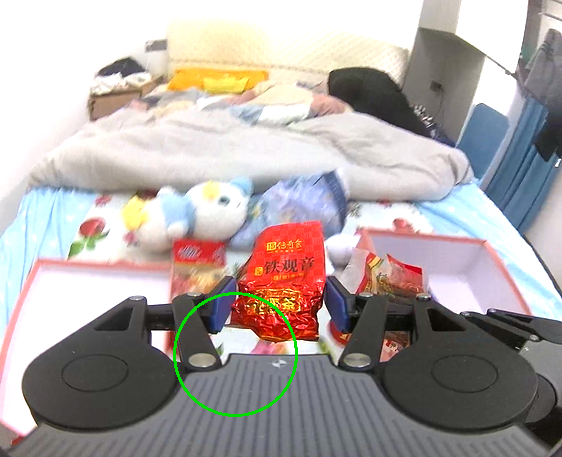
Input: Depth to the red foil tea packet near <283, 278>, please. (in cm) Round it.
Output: about 15 cm
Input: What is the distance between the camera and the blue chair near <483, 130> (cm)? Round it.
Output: about 138 cm
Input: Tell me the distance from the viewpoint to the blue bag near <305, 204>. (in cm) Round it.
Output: about 52 cm
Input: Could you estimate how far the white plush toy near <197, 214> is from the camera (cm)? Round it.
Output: about 46 cm
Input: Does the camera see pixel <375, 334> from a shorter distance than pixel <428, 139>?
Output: yes
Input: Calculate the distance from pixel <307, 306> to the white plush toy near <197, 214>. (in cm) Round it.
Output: about 37 cm
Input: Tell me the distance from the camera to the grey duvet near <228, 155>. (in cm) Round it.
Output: about 65 cm
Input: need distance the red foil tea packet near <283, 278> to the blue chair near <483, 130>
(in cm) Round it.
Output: about 202 cm
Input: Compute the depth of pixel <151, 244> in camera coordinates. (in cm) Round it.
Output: about 43 cm
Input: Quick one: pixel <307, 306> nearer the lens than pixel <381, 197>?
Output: yes
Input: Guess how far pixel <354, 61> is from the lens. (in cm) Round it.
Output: about 163 cm
